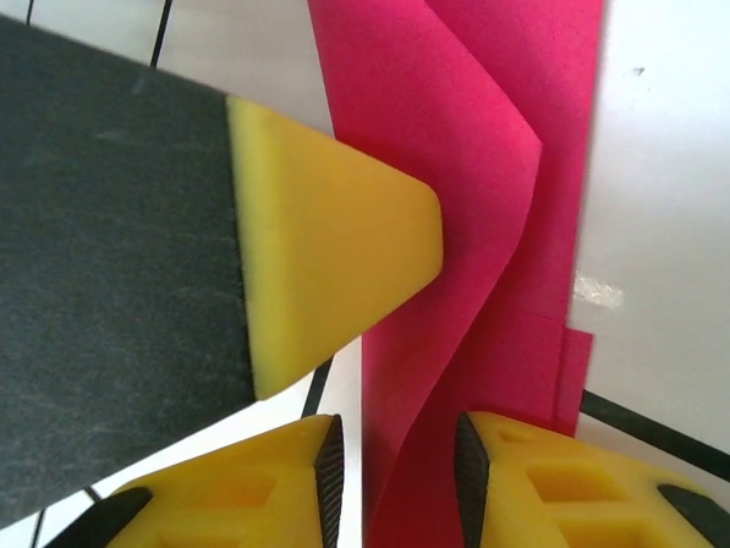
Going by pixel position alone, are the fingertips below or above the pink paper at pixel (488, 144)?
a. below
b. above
a. below
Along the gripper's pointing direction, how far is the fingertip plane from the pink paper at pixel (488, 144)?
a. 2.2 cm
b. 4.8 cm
a. 2.2 cm
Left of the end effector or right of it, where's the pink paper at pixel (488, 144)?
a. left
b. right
b. right
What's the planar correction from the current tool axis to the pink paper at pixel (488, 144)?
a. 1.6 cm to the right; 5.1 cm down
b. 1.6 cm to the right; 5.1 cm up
b. 1.6 cm to the right; 5.1 cm up
